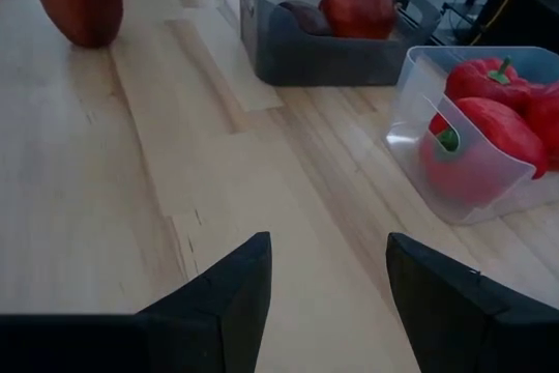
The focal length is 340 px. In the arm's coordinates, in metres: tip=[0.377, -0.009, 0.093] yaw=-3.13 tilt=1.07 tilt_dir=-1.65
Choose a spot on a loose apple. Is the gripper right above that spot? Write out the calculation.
Loose apple: at (82, 19)
Where the gripper would land: (289, 343)
Gap right in the image ≈ -0.195 m
Gap up in the image ≈ 0.243 m
Image right, in the arm's axes = (cos(yaw), sin(yaw)) = (cos(-3.13), sin(-3.13)) = (-1.000, -0.012)
Image up, in the arm's axes = (-sin(yaw), cos(yaw)) = (0.012, -1.000)
Move = gap right * image right + gap up * image up = -0.195 * (-1.000, -0.012) + 0.243 * (0.012, -1.000) = (0.198, -0.241) m
Goal = tip + move = (0.377, -0.009) + (0.198, -0.241) = (0.575, -0.250) m
Distance to move = sqrt(0.198^2 + (-0.241)^2) = 0.312 m
Lined up (within 0.02 m)? 0.312 >= 0.02, so no
